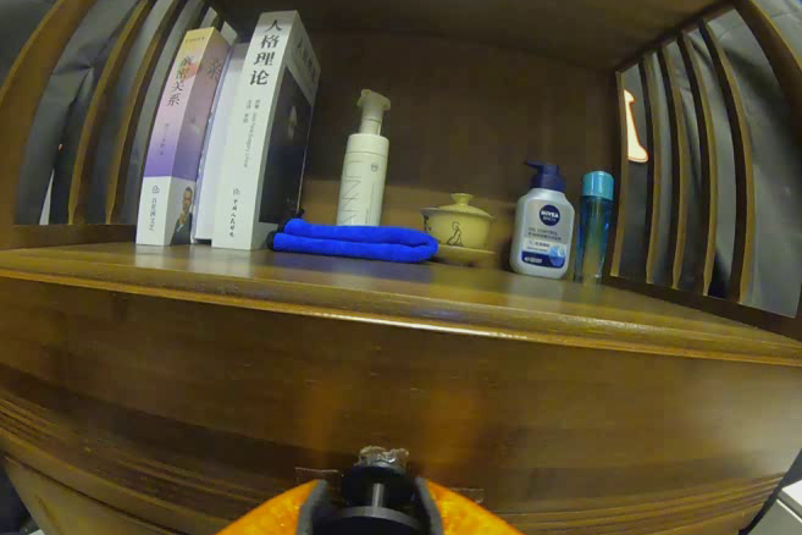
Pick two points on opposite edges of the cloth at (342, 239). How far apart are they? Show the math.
Real span ≈ 13.5 cm
Endpoints: (274, 233), (436, 248)
Apparent span = √((436 − 274)² + (248 − 233)²) = 163 px
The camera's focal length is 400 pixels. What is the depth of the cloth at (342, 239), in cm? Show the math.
Distance from the camera = focal length × real span / apparent span = 400 × 13.5 / 163 = 33.1 cm
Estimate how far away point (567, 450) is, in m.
0.141
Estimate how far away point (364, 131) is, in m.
0.361
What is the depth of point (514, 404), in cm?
13.7
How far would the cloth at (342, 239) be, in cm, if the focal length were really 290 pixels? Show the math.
Distance from the camera = focal length × real span / apparent span = 290 × 13.5 / 163 = 24.0 cm
